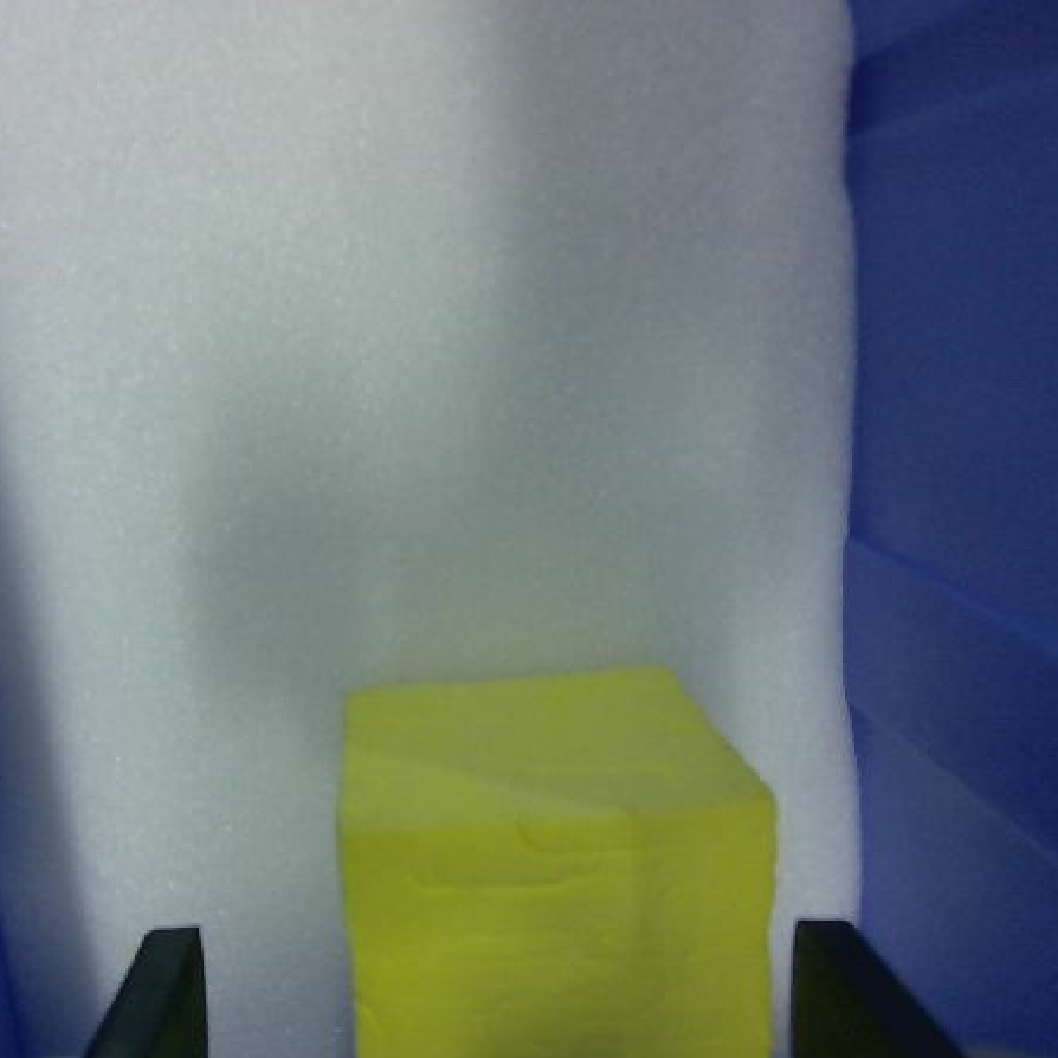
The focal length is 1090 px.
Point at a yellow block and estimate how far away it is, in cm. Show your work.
Pixel: (559, 839)
Endpoints: (346, 902), (770, 902)
Size in pixels = 770 - 346 = 424 px
Real size ≈ 6.0 cm
Distance = focal length * real size / size in pixels = 1090 * 6.0 / 424 = 15.4 cm
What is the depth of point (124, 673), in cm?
20.8
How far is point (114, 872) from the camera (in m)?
0.216
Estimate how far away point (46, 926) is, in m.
0.218
